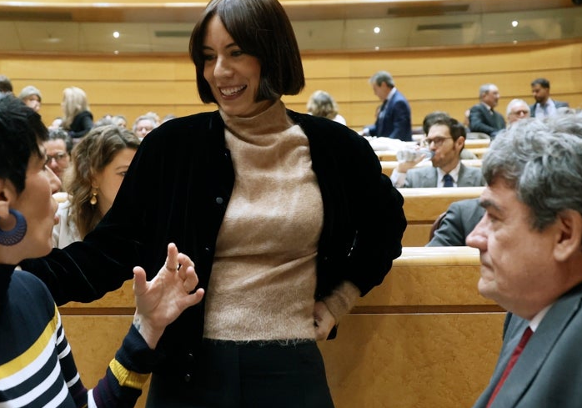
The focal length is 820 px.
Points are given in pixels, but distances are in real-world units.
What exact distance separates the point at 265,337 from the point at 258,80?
0.46m

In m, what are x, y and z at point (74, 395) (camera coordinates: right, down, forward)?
(-0.33, 0.29, 1.23)

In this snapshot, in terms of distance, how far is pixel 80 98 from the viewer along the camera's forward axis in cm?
670

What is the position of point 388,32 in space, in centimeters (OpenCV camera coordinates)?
(124, -219, 1075)

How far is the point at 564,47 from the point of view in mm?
10683

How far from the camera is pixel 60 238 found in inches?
102

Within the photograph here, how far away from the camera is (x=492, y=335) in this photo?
174 cm

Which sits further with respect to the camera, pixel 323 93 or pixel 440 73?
pixel 440 73

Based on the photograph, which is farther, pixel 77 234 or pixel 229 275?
pixel 77 234

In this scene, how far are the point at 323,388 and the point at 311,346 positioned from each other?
0.07m

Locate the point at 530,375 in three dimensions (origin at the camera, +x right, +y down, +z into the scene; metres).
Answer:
(0.29, 0.21, 1.00)

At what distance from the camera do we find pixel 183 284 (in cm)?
130

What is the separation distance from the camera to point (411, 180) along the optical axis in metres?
4.47

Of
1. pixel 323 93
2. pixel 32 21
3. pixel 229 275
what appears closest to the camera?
pixel 229 275

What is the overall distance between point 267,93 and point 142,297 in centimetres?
45

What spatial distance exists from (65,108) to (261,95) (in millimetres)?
5508

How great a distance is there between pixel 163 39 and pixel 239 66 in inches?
379

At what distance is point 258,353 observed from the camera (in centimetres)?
137

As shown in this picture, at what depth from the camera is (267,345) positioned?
138 cm

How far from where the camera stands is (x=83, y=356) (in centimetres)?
175

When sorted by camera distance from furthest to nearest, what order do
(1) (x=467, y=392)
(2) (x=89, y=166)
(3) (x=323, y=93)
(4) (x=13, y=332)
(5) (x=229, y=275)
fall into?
(3) (x=323, y=93), (2) (x=89, y=166), (1) (x=467, y=392), (5) (x=229, y=275), (4) (x=13, y=332)

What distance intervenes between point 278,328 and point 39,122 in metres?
0.54

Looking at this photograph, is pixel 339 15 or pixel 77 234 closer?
pixel 77 234
